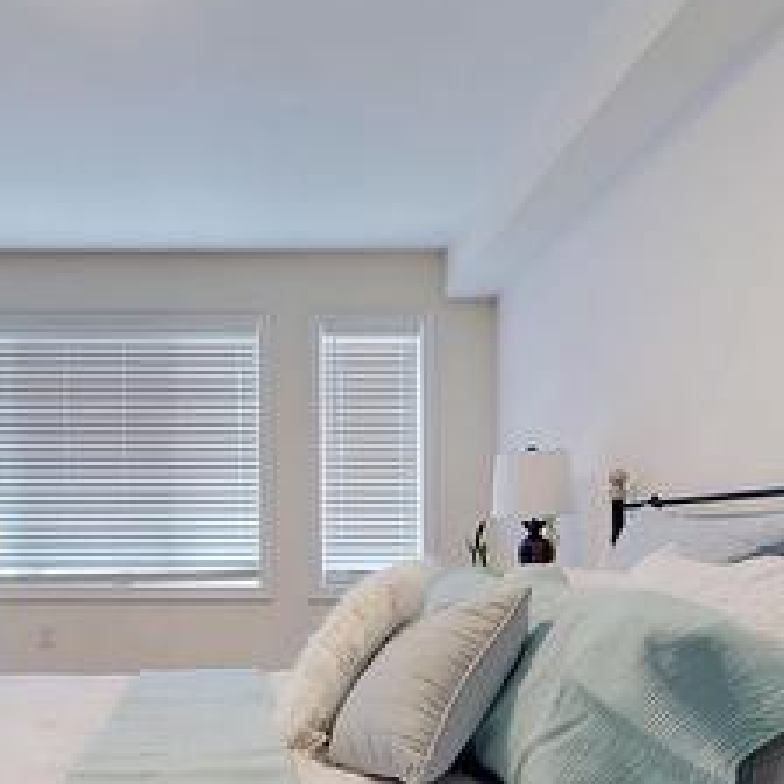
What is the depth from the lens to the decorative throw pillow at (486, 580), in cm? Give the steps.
Edge pixels: (426, 589), (561, 589)
Actual size parallel to the image plane ≈ 25.4 cm
Size in pixels = 561 - 426 = 135 px
Focal length ≈ 950 px
Distance = focal length * actual size / size in pixels = 950 * 25.4 / 135 = 178.7 cm
